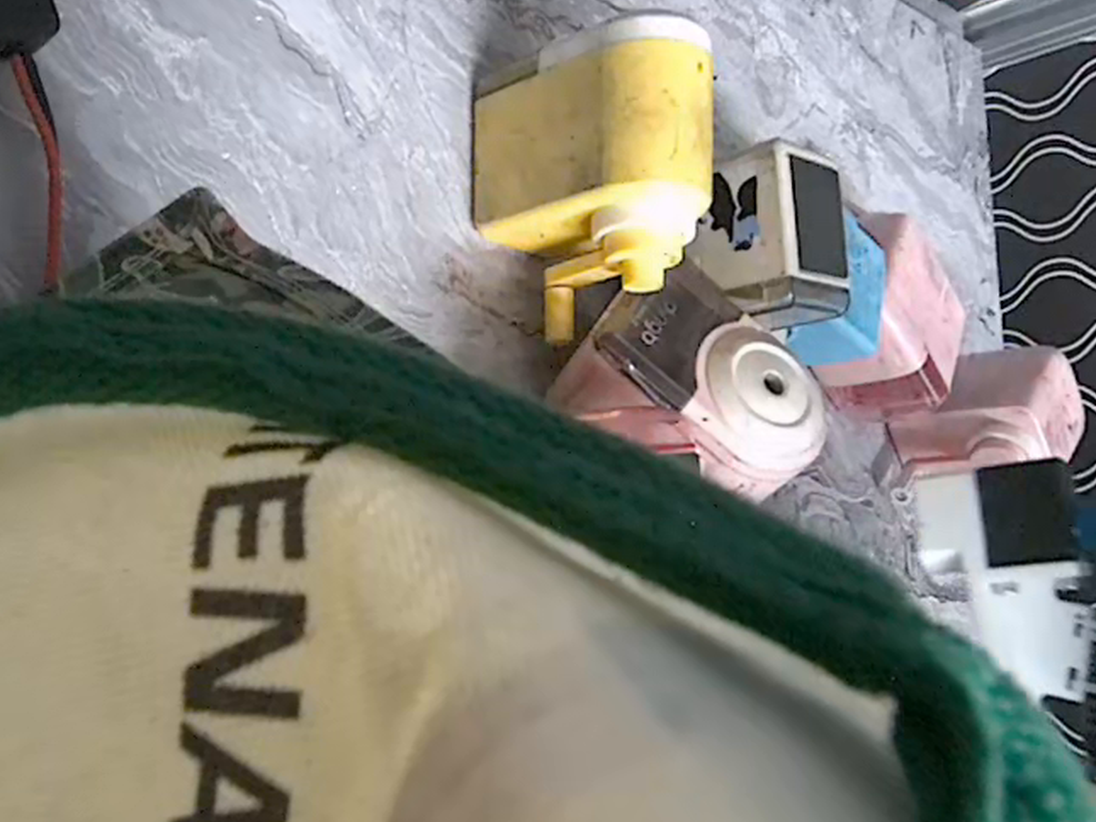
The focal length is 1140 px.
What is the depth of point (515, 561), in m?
0.105
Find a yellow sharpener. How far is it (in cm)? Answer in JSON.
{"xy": [592, 121], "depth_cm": 39.6}
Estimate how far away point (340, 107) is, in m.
0.388
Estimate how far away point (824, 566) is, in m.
0.094
